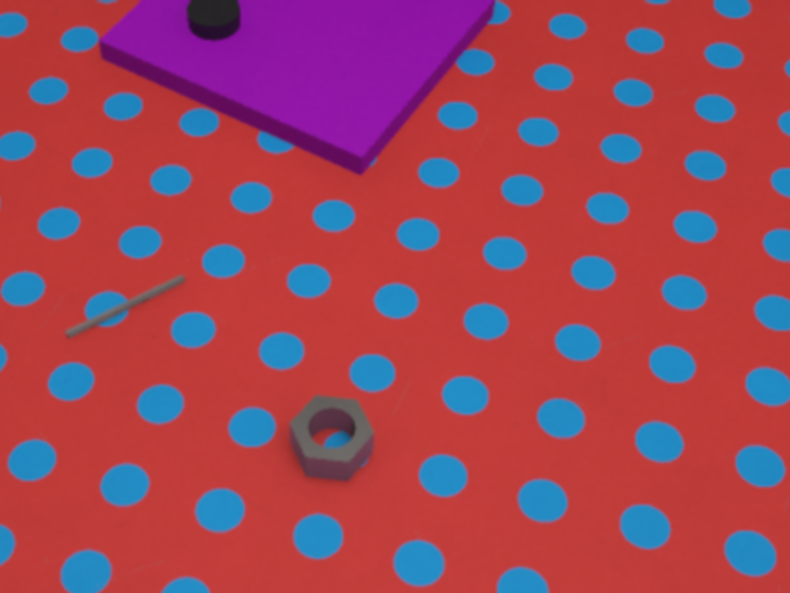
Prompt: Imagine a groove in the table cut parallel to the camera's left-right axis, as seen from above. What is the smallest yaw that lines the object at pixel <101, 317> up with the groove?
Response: 35 deg

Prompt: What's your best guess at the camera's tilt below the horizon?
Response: 52 deg

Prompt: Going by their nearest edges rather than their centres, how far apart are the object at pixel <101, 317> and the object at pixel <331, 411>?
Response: 99 mm

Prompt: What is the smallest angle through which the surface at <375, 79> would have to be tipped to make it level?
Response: 0 deg

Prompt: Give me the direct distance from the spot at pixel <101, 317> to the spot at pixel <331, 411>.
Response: 125 mm

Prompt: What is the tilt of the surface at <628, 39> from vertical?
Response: 90 deg

